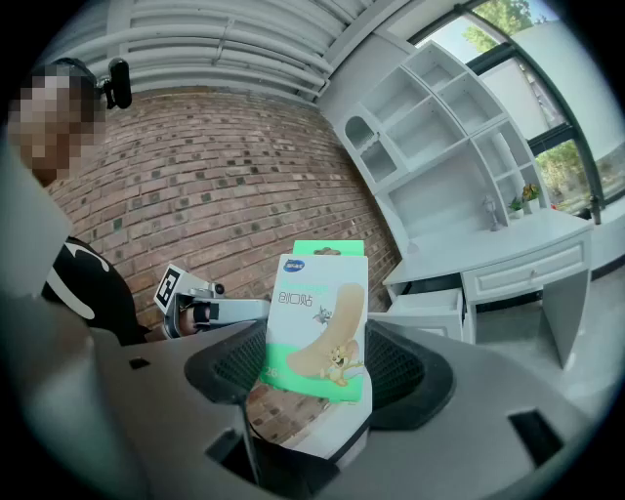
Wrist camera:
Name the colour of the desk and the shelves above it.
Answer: The desk and shelves are white.
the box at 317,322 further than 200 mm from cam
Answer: No.
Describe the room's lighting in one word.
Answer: Bright
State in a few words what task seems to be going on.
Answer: Moving a bandage package with a gripper
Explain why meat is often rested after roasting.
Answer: Resting lets the juices settle back through the meat so that fewer run out when it is cut.
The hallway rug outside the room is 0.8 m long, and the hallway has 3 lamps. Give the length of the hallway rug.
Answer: The hallway rug is 0.8 m long.
